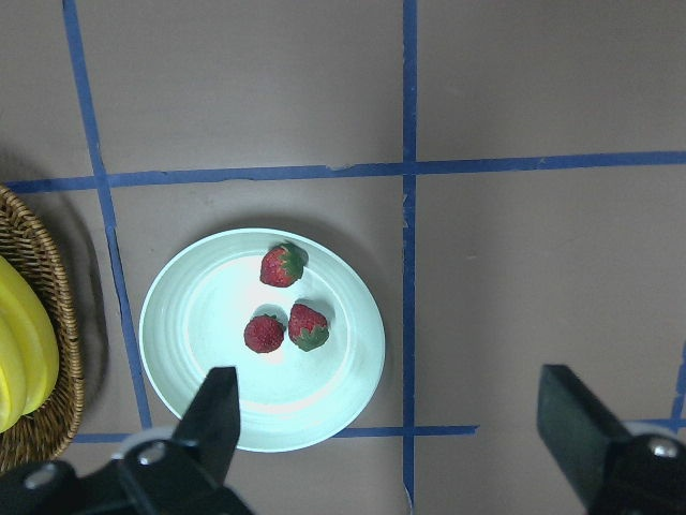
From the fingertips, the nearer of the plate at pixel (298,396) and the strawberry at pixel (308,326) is the strawberry.
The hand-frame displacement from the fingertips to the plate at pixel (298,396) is 6.3 cm to the left, 13.9 cm down and 25.2 cm forward.
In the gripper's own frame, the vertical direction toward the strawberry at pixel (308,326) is down.
